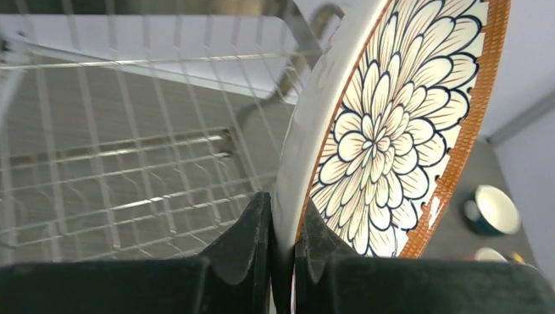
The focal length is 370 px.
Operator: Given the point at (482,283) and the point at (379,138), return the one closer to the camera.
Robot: The point at (482,283).
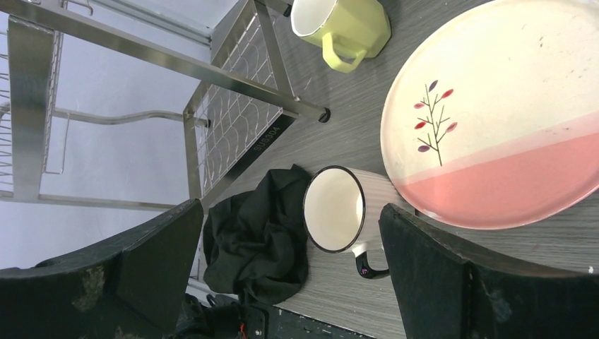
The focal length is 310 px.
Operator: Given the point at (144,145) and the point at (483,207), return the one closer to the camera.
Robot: The point at (483,207).
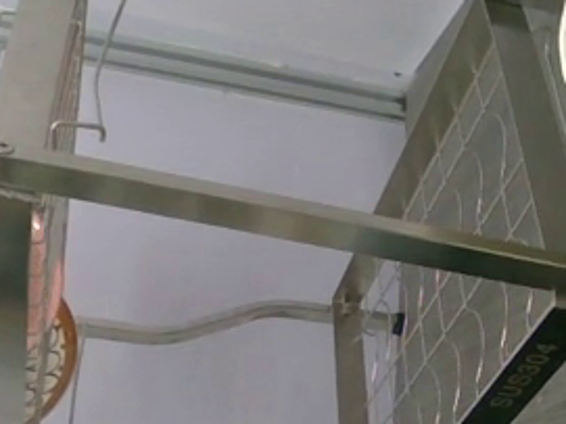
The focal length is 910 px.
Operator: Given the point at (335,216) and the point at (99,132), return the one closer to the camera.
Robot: The point at (335,216).
